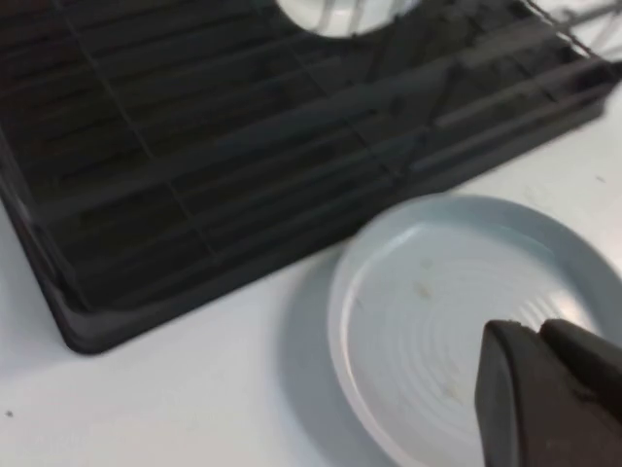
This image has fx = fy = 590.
Straight-line distance, pixel 555,111 to the plate at 437,292: 7.2 inches.
Taking depth into account, pixel 495,397 and pixel 312,315 are 10.1 inches apart.
Pixel 188,270 and pixel 420,359 sit about 5.5 inches from each other.
A string stretched from pixel 118,350 to pixel 583,39 would measure 17.5 inches.
